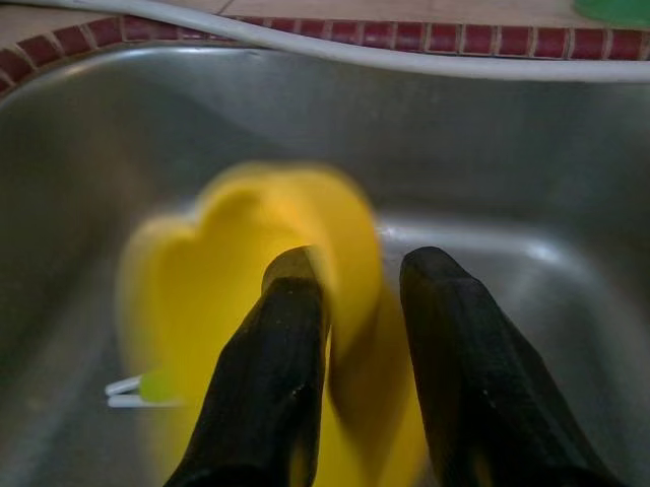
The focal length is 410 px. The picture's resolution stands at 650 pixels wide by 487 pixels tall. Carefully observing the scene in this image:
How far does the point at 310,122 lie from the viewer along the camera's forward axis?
0.26 meters

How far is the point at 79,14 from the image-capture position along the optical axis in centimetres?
26.0

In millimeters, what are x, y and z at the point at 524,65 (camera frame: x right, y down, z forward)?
(95, -82, 191)

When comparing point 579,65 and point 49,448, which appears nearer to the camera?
point 579,65

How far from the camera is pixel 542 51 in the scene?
0.22 m

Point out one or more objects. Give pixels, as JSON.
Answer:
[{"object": "blurred yellow bowl", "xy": [254, 264]}]

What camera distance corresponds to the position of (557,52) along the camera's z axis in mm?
214

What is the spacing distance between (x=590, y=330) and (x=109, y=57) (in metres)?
0.36

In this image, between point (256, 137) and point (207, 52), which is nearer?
point (207, 52)

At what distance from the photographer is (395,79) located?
0.758 feet

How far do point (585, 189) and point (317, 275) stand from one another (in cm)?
24.7

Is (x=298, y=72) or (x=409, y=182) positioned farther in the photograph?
(x=409, y=182)

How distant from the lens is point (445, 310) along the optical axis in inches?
2.70

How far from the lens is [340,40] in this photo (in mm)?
226

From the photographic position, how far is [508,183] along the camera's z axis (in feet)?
0.89

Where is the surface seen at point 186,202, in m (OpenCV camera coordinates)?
(-0.107, -0.027, 0.311)

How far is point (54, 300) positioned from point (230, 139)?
0.16m

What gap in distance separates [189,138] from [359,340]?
0.770 ft
